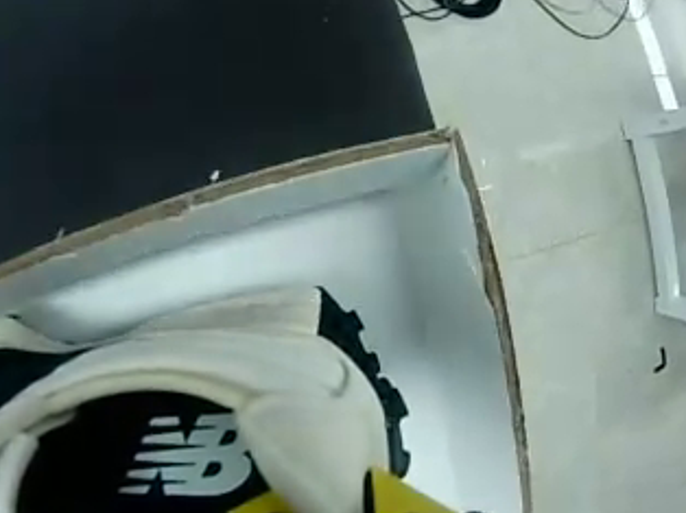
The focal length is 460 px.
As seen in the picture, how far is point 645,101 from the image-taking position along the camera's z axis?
111.3cm

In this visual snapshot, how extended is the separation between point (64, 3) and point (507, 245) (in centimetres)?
103.9

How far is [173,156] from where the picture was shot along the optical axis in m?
0.228

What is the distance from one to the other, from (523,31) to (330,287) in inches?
44.88

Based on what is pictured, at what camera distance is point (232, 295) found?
0.755 ft

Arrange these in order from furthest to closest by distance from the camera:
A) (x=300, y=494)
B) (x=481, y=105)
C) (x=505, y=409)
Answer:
(x=481, y=105)
(x=505, y=409)
(x=300, y=494)

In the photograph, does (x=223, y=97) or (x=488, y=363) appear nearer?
(x=488, y=363)

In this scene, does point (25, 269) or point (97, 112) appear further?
point (97, 112)

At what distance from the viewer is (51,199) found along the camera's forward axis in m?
0.221

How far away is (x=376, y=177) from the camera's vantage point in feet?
0.524

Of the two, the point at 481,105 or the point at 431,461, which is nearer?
the point at 431,461

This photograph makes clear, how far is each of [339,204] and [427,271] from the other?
5.6cm

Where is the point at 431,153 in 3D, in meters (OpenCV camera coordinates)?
(0.028, -0.033, 0.143)

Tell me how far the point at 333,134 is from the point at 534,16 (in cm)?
114.7

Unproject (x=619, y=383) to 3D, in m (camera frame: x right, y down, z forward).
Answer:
(0.815, 0.349, 1.139)

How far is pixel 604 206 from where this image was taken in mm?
1104

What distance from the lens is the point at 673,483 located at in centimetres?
121.0

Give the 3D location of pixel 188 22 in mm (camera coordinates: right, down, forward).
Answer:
(-85, -134, 226)

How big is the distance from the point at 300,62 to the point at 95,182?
0.421 ft

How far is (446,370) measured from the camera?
0.221 metres

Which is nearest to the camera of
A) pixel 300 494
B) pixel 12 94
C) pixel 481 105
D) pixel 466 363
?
pixel 300 494

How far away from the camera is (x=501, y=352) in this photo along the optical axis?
142 millimetres

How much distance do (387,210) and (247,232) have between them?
0.072 metres
